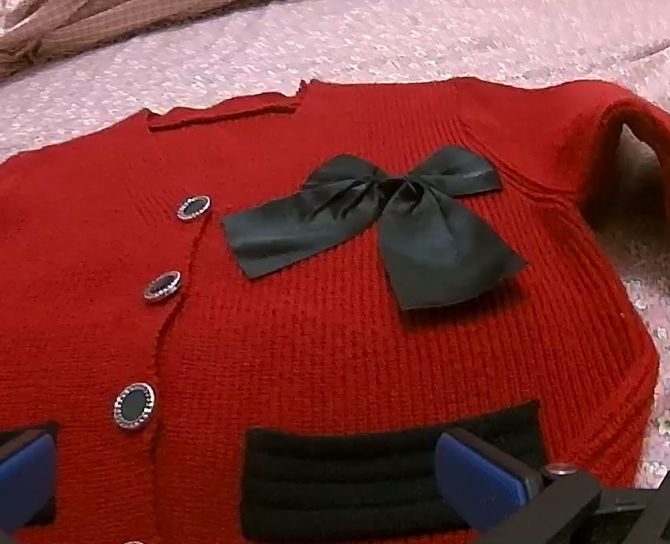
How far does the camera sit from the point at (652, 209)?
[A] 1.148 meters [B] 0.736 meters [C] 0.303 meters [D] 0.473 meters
[C]
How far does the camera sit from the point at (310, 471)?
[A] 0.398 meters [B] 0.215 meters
[B]
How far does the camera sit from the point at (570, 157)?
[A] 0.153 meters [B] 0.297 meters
[B]
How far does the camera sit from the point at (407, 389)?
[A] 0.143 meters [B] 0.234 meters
[B]
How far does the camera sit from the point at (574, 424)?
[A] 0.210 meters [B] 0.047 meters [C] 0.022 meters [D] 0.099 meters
[A]
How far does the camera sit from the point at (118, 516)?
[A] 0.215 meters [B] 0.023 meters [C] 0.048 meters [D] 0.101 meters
[A]
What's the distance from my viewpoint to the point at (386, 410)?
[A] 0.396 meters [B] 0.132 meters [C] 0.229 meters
[C]
